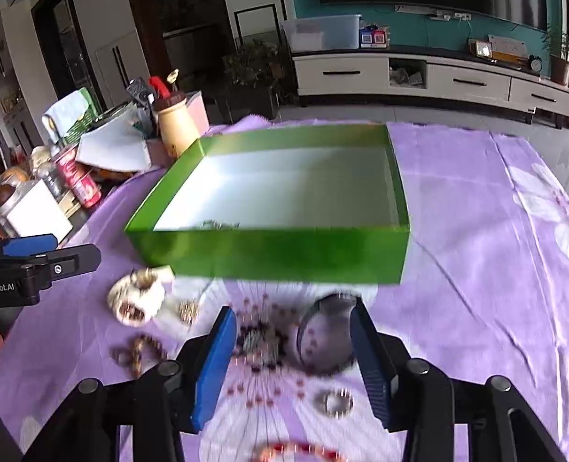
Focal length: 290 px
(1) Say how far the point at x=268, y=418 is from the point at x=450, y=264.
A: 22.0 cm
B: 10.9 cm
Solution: A
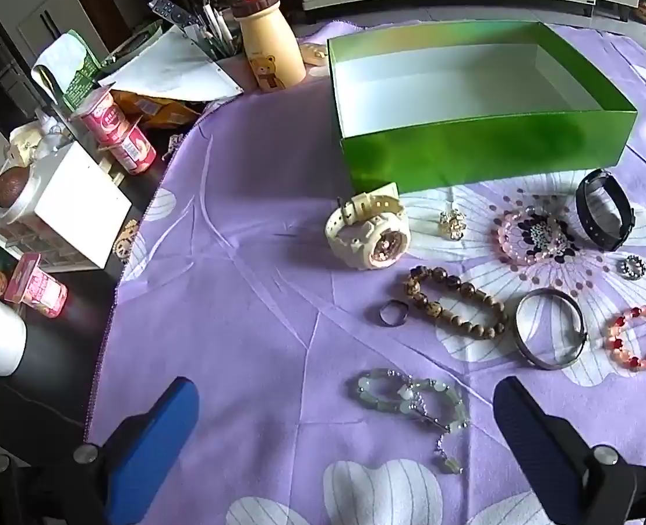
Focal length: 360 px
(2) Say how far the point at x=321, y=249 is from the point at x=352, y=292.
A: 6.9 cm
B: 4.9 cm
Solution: B
